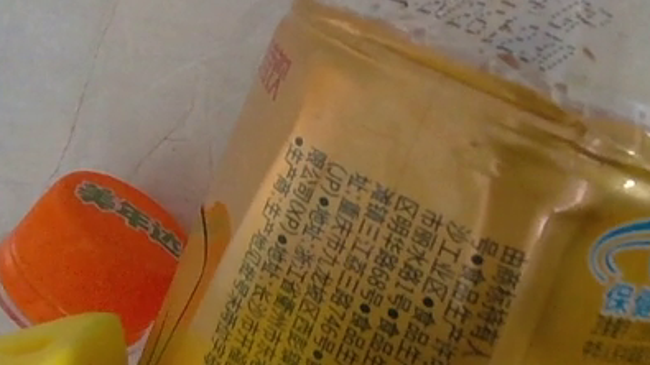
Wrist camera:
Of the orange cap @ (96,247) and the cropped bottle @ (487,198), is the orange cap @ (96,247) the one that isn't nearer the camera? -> yes
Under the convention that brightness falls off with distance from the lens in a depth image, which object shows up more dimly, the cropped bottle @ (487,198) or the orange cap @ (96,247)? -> the orange cap
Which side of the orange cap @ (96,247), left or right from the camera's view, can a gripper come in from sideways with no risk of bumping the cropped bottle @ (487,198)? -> left
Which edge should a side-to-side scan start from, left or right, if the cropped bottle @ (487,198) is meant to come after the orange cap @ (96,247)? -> left
